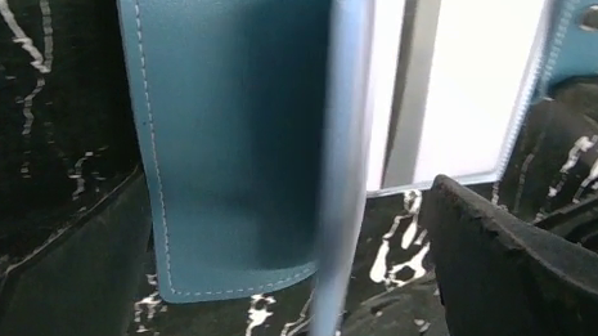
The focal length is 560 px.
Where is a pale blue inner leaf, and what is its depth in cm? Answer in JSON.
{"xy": [345, 147], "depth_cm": 13.3}
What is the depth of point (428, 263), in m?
0.279
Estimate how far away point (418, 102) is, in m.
0.179
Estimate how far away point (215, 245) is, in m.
0.160
